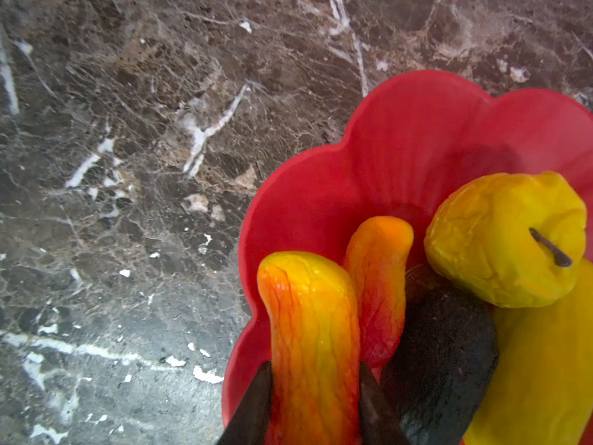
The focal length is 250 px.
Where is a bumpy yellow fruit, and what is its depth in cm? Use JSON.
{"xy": [483, 248], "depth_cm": 12.1}
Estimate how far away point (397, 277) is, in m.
0.132
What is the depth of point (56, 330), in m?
0.149
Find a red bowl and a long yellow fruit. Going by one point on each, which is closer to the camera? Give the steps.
Red bowl: pixel (431, 134), depth ≈ 15.4 cm
Long yellow fruit: pixel (307, 293), depth ≈ 7.9 cm
Depths: 7.9 < 15.4
Closer: long yellow fruit
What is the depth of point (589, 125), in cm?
14.0
